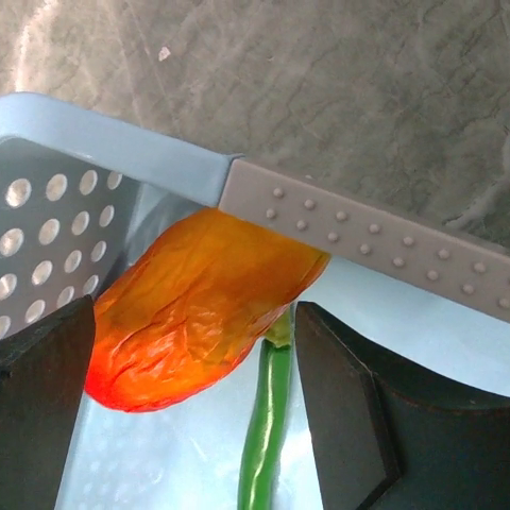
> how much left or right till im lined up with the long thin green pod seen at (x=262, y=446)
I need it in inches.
Right 1.0 inches.
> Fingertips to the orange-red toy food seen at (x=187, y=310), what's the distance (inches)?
0.3 inches.
